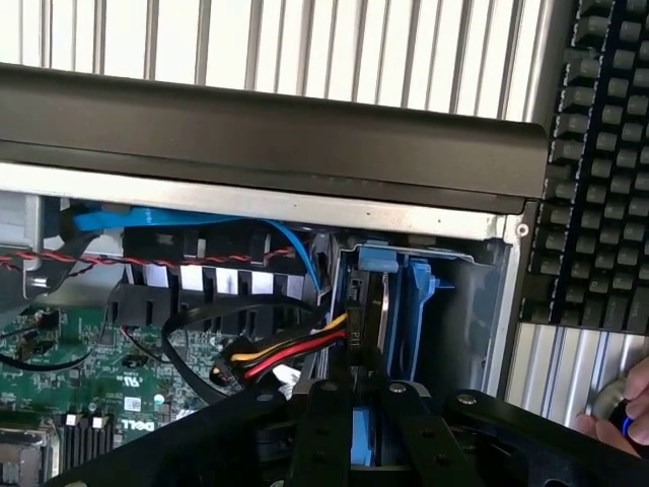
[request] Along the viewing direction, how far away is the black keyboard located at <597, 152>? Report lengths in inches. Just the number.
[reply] 11
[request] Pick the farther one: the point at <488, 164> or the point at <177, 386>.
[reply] point at <177, 386>
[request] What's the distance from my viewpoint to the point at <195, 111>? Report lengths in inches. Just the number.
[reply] 6
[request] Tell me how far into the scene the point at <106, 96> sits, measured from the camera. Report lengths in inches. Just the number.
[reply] 6
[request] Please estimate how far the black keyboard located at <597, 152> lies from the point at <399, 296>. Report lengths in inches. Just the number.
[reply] 8
